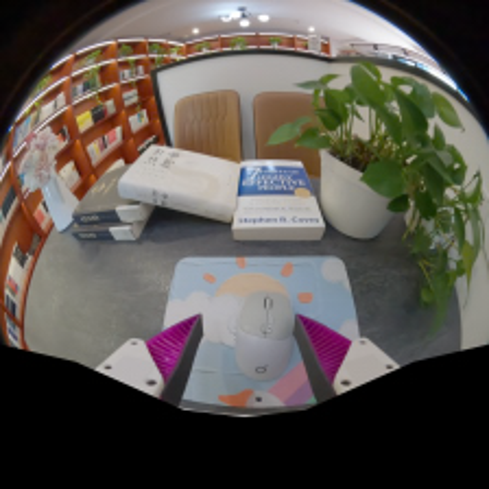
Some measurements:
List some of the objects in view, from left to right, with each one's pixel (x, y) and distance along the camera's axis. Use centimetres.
gray book: [101, 230], 30.8 cm
gray book: [103, 204], 30.3 cm
thick white book: [197, 184], 31.1 cm
brown leather chair: [208, 123], 95.1 cm
colorful mouse pad: [212, 289], 25.3 cm
white computer mouse: [265, 319], 18.7 cm
brown leather chair: [271, 110], 67.4 cm
thick white book: [276, 199], 31.6 cm
white flower vase: [348, 204], 23.9 cm

